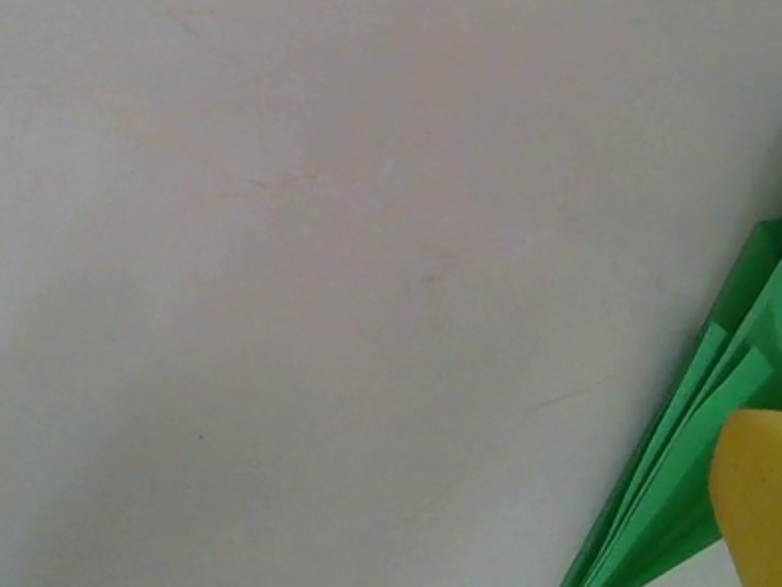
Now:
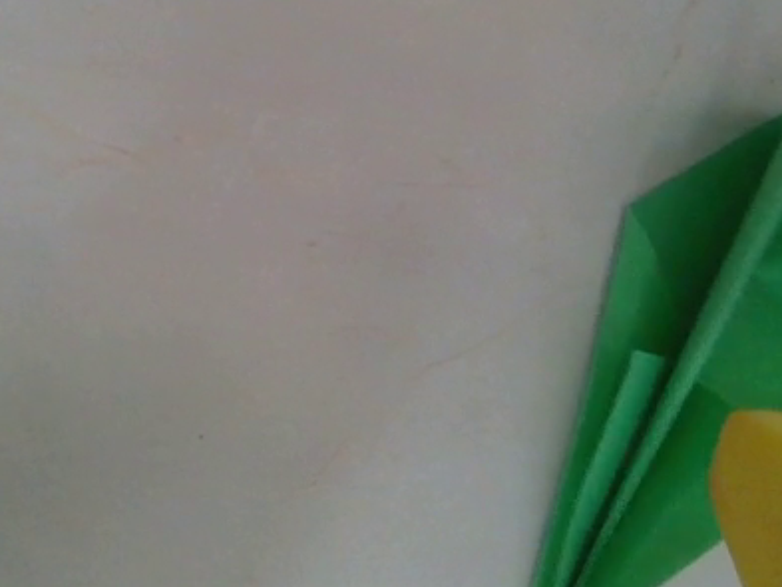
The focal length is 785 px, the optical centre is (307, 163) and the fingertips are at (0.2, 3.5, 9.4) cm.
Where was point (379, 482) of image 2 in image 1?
[488, 515]
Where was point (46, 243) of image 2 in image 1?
[190, 271]
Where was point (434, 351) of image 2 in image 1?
[545, 389]
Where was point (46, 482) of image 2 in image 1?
[174, 501]
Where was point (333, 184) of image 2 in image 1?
[453, 222]
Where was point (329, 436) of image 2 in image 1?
[441, 468]
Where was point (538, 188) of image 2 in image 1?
[651, 234]
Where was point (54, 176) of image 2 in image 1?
[202, 207]
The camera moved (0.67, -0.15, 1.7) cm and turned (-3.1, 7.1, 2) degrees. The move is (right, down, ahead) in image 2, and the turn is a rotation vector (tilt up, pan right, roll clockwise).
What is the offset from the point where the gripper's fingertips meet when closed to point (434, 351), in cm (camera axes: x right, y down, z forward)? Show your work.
Same point in image 1: (545, 389)
Lens distortion: small
Corrected for the turn = (545, 389) rotated by (3.1, -7.1, -2) degrees = (446, 331)
Disparity in y = 331 - 351 = -20 px
Pixels from centre = 331 - 163 = 168 px
Depth = (focal length * move down - pixels from centre * move ahead) / disparity = (785 * (-0.15) - 168 * 1.7) / (-20) = (-117.75 - 285.6) / (-20) = -403.35 / (-20) = 20.2 cm
Right of the camera = (x - centre x) * depth / focal length = (434 - 307) * 20.2 / 785 = 3.3 cm
Down from the camera = (y - centre y) * depth / focal length = (351 - 163) * 20.2 / 785 = 4.8 cm
Offset = (right, down, depth) - fingertips = (3.3, 4.8, 20.2) - (0.2, 3.5, 9.4) = (3.1, 1.3, 10.8) cm
Would closing now pinch that exact spot? no
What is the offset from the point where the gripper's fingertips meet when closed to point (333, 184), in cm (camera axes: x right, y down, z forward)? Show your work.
Same point in image 1: (453, 222)
Lens distortion: small
Corrected for the turn = (453, 222) rotated by (3.1, -7.1, -2) degrees = (355, 175)
Disparity in x = 355 - 333 = 22 px
Pixels from centre = 355 - 307 = 48 px
Depth = (focal length * move right - pixels from centre * move ahead) / disparity = (785 * 0.67 - 48 * 1.7) / 22 = (525.95 - 81.6) / 22 = 444.35 / 22 = 20.2 cm
Right of the camera = (x - centre x) * depth / focal length = (333 - 307) * 20.2 / 785 = 0.7 cm
Down from the camera = (y - centre y) * depth / focal length = (184 - 163) * 20.2 / 785 = 0.5 cm
Offset = (right, down, depth) - fingertips = (0.7, 0.5, 20.2) - (0.2, 3.5, 9.4) = (0.5, -3.0, 10.8) cm
Would closing now pinch that exact spot? no
